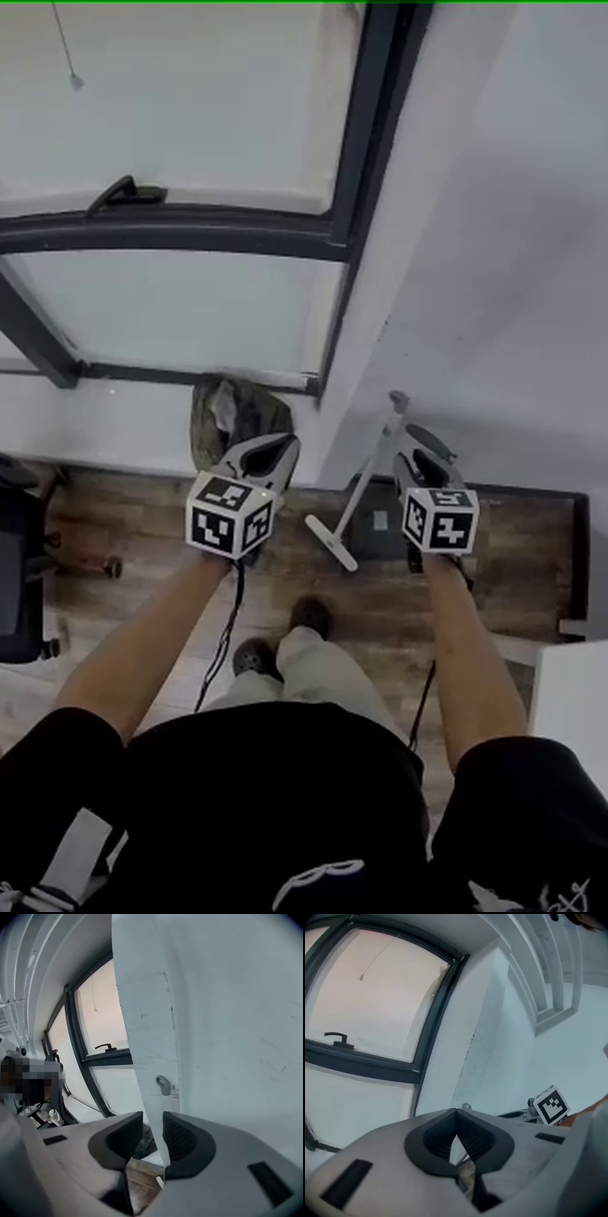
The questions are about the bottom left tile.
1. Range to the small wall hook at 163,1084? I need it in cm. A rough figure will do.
Roughly 20cm
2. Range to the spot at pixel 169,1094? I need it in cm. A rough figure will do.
Roughly 21cm
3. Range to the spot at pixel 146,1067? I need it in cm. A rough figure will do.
Roughly 20cm
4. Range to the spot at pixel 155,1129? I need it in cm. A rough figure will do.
Roughly 29cm
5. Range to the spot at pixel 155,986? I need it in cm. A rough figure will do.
Roughly 13cm
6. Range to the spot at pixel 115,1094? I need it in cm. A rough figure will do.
Roughly 89cm
